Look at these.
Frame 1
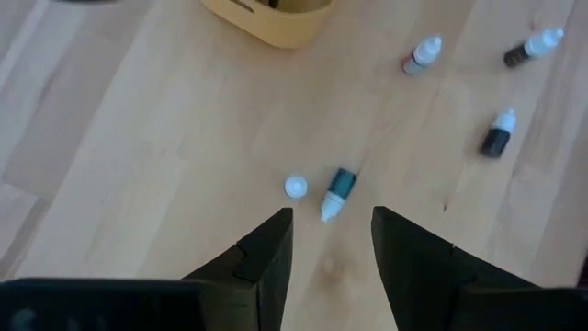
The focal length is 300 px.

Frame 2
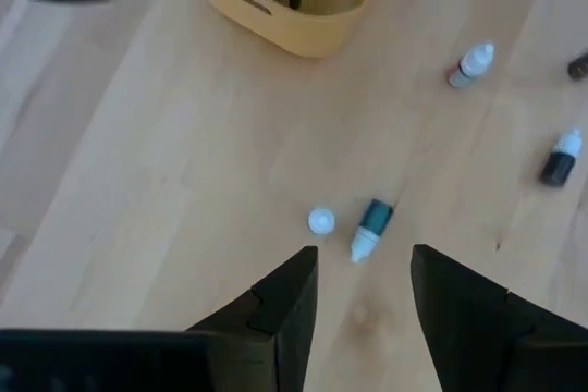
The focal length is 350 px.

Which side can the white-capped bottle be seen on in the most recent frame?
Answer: Right.
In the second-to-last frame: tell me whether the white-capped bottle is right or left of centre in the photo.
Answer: Right.
